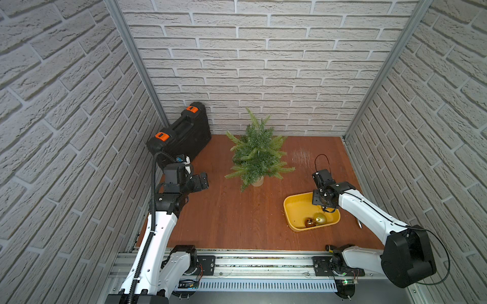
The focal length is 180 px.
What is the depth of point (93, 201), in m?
0.65
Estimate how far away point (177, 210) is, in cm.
52.5
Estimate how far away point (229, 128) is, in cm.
123.1
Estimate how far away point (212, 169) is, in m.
1.06
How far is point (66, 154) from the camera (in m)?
0.54
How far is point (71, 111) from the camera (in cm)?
55.4
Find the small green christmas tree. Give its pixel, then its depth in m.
(255, 156), 0.828 m
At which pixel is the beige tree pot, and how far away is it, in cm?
(260, 182), 97.0 cm
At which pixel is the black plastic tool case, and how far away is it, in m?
(187, 135), 0.935 m
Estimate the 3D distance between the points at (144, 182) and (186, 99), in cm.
50.9
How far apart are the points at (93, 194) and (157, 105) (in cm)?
58.6
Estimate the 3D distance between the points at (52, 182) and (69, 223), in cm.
14.5
